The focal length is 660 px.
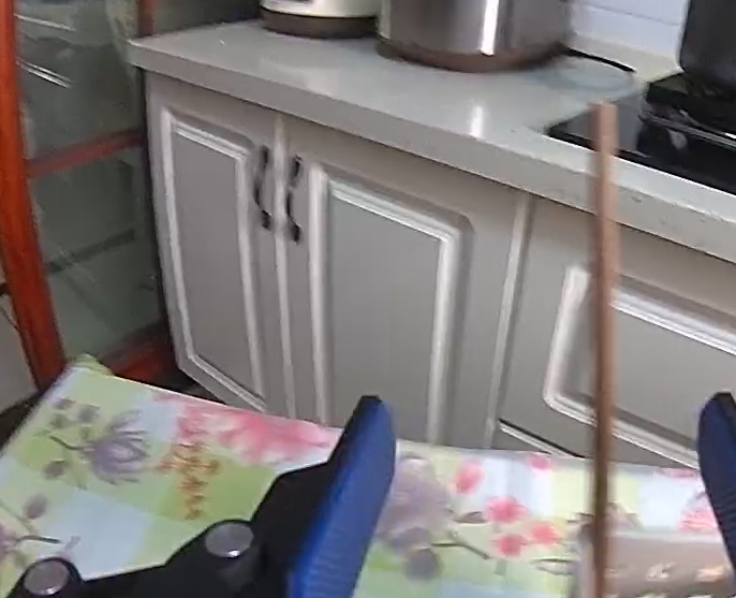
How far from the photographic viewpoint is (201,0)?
4.354ft

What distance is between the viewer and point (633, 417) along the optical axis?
0.706 metres

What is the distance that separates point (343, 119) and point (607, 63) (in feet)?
1.767

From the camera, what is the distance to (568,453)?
796mm

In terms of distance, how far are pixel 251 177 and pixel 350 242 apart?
20.5 centimetres

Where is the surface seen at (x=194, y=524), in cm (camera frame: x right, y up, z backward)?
(-10.7, -12.9, -36.4)

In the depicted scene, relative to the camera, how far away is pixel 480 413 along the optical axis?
2.853ft

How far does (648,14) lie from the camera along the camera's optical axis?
101.9 centimetres

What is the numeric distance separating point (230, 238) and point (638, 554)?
972mm

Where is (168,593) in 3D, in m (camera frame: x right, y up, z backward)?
(-0.028, -0.038, -0.079)

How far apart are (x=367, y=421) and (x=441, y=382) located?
786 millimetres

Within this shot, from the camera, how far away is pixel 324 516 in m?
0.094

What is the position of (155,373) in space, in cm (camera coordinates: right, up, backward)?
(-52.2, -18.0, -154.1)

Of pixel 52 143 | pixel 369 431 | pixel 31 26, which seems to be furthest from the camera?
pixel 52 143

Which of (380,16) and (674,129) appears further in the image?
(380,16)

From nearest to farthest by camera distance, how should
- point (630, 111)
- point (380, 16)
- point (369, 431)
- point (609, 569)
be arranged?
point (369, 431) < point (609, 569) < point (630, 111) < point (380, 16)

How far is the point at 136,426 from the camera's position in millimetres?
428

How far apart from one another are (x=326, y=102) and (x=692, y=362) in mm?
526

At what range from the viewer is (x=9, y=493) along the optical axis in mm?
369

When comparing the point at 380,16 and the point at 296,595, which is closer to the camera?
the point at 296,595

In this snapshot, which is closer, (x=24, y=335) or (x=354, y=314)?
(x=354, y=314)

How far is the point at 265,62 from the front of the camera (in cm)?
94.2

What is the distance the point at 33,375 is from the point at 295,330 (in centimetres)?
69.1
